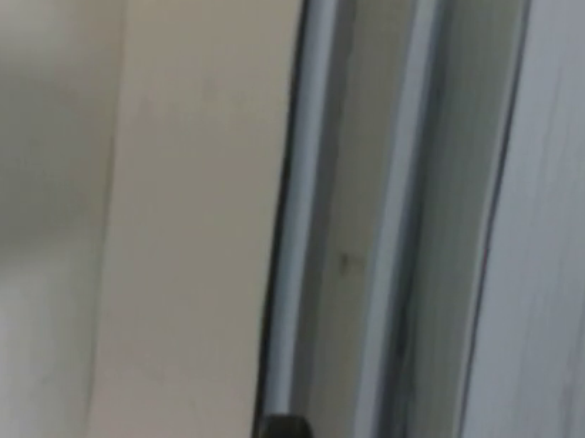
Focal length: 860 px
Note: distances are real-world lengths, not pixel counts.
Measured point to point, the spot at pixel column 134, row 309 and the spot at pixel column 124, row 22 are 5.7 centimeters apart.
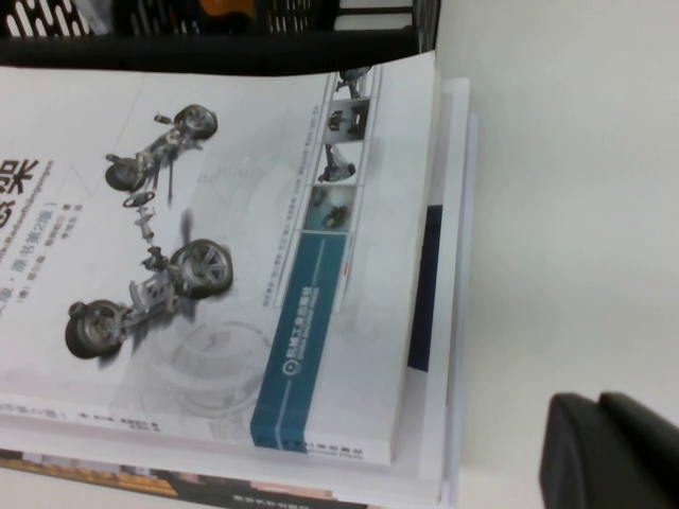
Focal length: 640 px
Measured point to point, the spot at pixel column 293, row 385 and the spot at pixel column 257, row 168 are 11.5 centimeters apart.
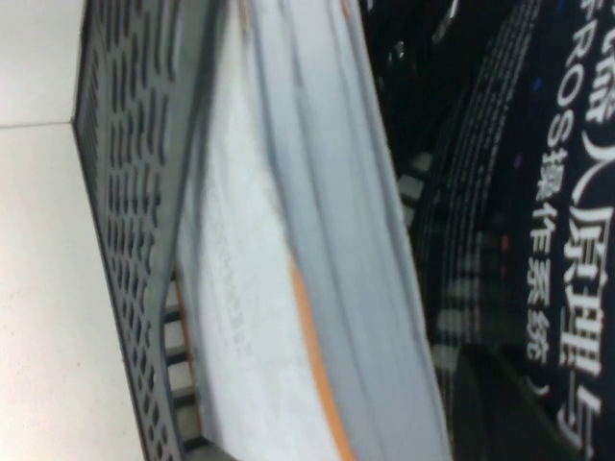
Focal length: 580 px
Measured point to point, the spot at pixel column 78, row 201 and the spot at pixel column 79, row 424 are 13.6 centimeters apart.
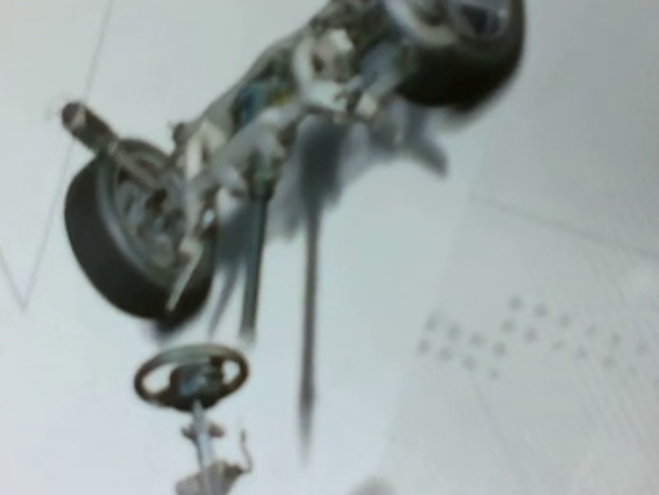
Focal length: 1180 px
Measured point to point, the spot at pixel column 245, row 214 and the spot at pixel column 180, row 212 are 0.8 centimeters apart.
